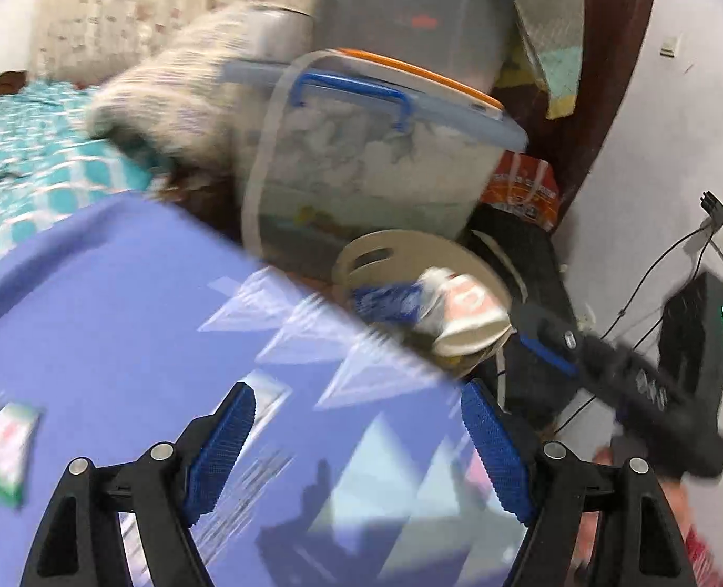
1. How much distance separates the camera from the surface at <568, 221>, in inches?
40.5 in
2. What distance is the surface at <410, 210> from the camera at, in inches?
18.7 in
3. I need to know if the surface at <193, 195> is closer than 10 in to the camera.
No
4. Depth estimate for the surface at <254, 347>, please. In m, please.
0.247 m
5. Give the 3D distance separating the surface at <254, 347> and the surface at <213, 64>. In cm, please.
52.7 cm
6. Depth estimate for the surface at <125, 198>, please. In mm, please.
344 mm
